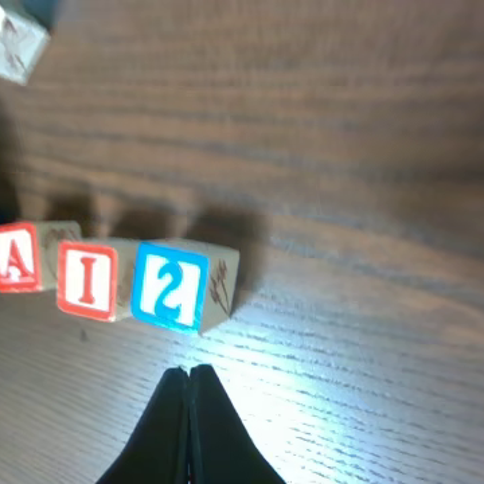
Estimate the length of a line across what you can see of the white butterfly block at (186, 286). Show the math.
Actual size ~ 3.9 cm
Opposite edges: (134, 278), (233, 293)
Apparent size = sqrt((233 - 134)**2 + (293 - 278)**2) = 100 px
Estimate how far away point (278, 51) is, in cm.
16.6
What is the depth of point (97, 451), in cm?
21.7
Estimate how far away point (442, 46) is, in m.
0.140
